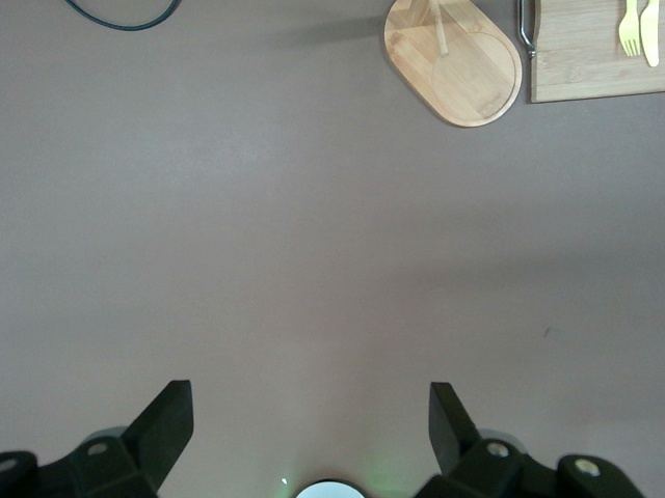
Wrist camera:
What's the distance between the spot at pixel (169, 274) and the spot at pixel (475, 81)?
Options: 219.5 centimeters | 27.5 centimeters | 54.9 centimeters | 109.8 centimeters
54.9 centimeters
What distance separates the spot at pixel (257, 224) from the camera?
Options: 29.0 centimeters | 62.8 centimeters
62.8 centimeters
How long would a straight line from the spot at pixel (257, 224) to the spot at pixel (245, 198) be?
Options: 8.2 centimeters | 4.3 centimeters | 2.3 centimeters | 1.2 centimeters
4.3 centimeters
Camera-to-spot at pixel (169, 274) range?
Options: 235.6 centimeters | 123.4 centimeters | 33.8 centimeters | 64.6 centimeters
64.6 centimeters
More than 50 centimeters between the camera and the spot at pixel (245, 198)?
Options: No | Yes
Yes
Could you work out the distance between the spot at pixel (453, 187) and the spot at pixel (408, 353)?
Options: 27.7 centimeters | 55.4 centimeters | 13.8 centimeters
27.7 centimeters
